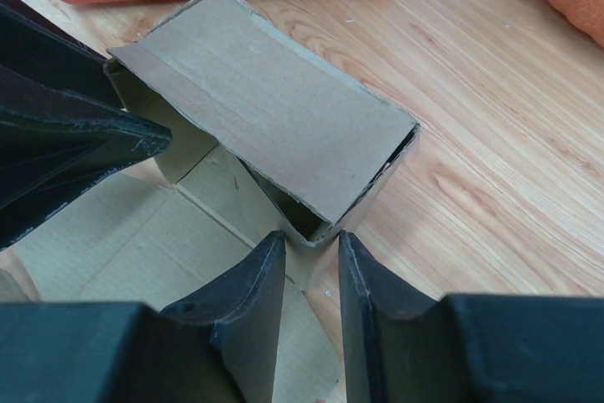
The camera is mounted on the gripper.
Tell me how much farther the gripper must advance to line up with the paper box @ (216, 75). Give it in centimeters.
3.9 cm

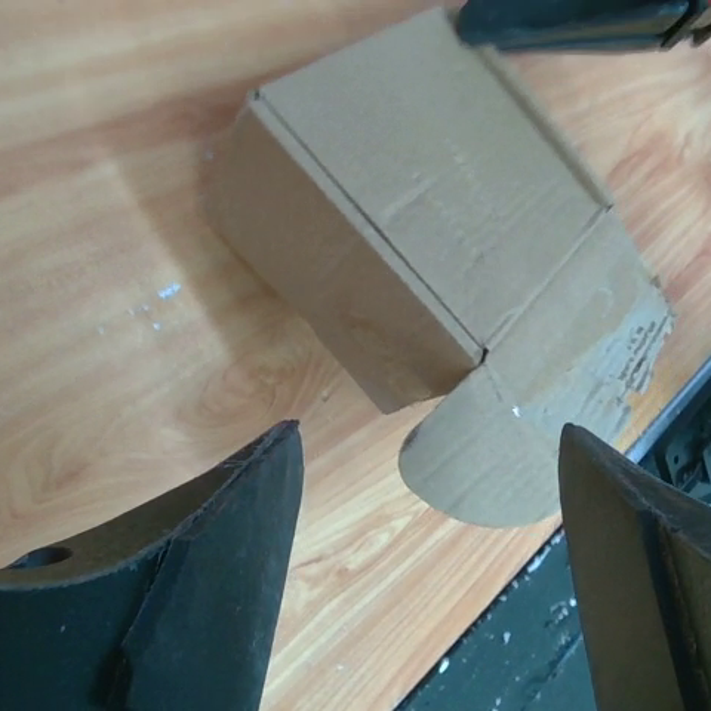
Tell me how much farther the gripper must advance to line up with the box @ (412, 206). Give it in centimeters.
8.2 cm

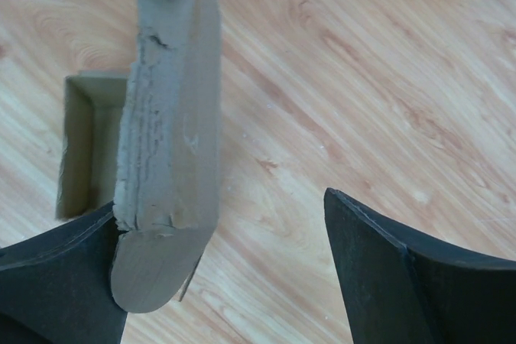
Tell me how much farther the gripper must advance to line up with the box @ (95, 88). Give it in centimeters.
12.3 cm

